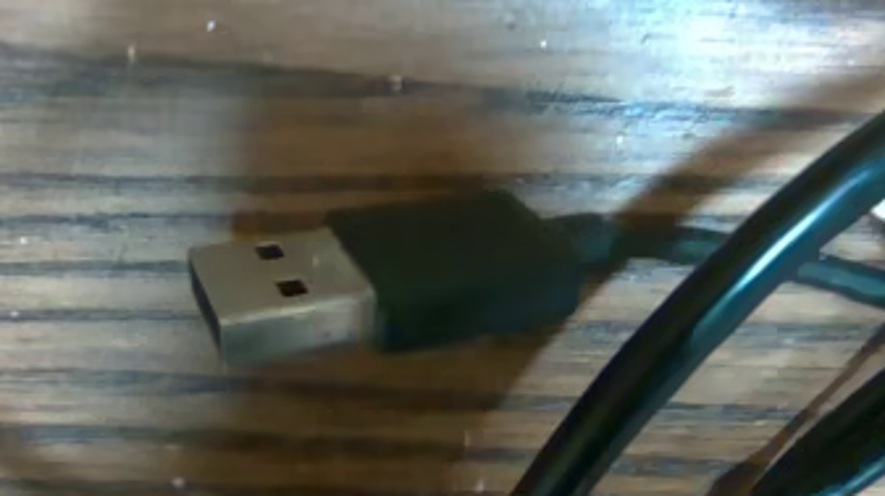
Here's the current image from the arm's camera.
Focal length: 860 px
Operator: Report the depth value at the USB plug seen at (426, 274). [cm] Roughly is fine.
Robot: 7
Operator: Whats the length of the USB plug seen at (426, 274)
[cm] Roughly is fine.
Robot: 3
